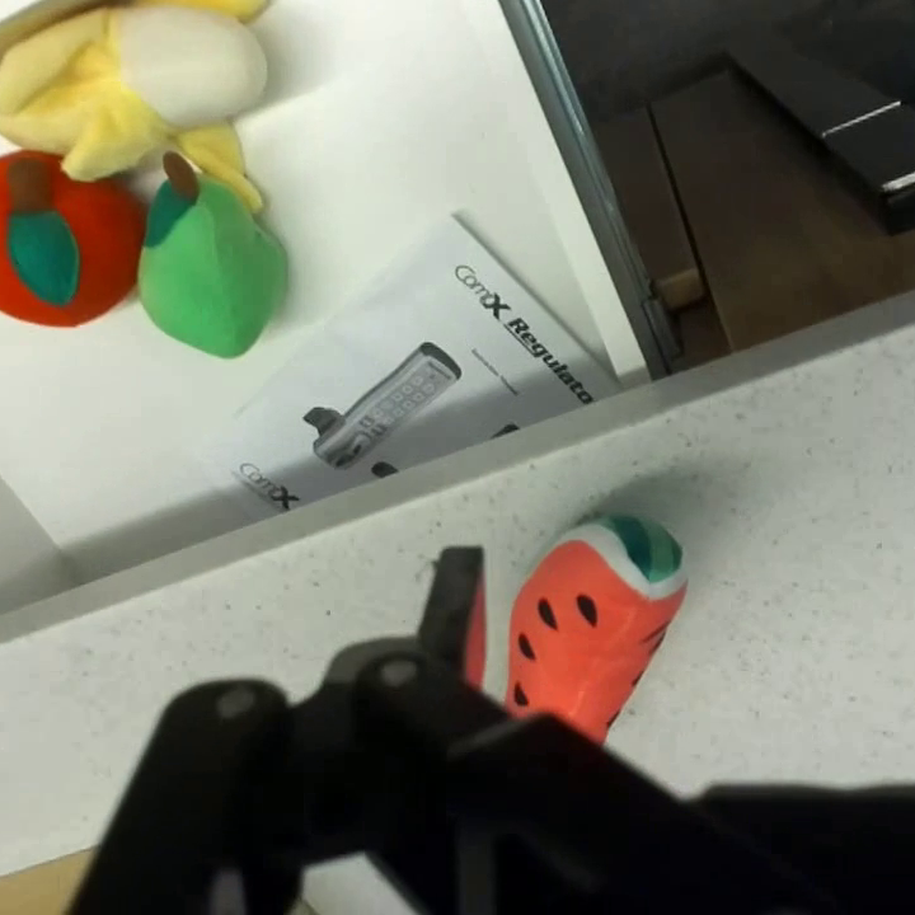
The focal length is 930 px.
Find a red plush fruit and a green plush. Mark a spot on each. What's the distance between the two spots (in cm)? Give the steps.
Red plush fruit: at (104, 248), depth ≈ 42.2 cm
Green plush: at (216, 272), depth ≈ 41.8 cm
Gap across the image ≈ 5.3 cm
Depth gap = 42.2 - 41.8 = 0.4 cm
Total distance = √(gap across the image² + depth gap²) = √(5.3² + 0.4²) = 5.3 cm
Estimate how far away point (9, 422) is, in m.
0.529
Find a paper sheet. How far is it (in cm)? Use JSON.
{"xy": [497, 319], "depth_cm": 47.5}
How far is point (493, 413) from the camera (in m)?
0.504
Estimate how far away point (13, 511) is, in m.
0.544
